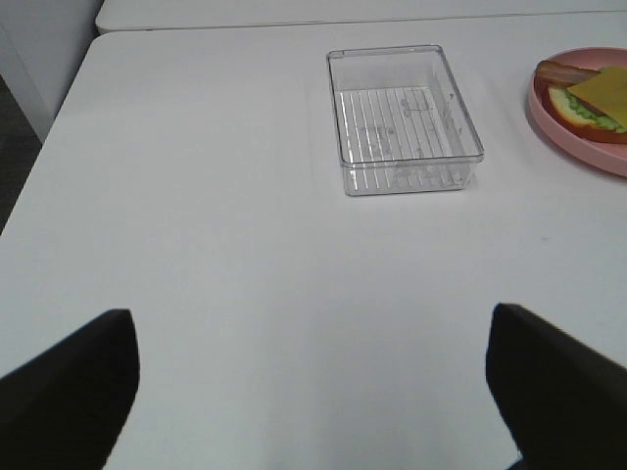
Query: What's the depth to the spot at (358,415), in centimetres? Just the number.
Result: 34.2
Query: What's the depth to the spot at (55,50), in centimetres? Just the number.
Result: 59.2
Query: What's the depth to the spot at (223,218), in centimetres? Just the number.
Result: 46.3
